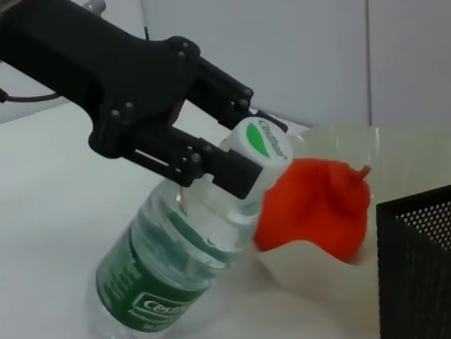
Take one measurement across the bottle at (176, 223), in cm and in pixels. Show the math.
Real span ~ 6.0 cm
Endpoints: (145, 201), (234, 265)
Apparent span = sqrt((234 - 145)**2 + (265 - 201)**2) = 110 px
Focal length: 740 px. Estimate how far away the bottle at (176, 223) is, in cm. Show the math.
Distance = focal length * real span / apparent span = 740 * 6.0 / 110 = 40.4 cm
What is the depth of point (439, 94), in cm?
62.4
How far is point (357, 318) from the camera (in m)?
0.473
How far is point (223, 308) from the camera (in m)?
0.504
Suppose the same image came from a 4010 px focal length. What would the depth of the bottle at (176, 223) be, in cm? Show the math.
Distance = focal length * real span / apparent span = 4010 * 6.0 / 110 = 218.7 cm
